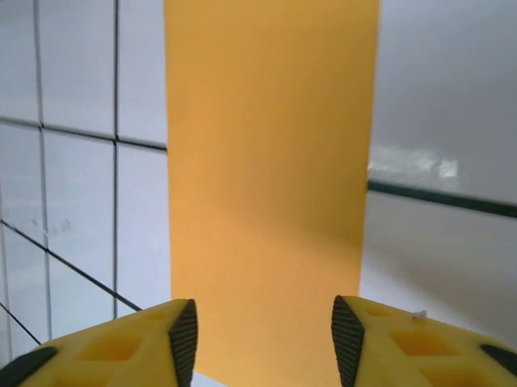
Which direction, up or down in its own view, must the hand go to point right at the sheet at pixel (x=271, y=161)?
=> Up.
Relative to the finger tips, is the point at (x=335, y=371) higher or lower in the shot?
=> Lower.
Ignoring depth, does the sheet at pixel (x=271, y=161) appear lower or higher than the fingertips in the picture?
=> Higher.
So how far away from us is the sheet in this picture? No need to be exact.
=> 0.13 metres.
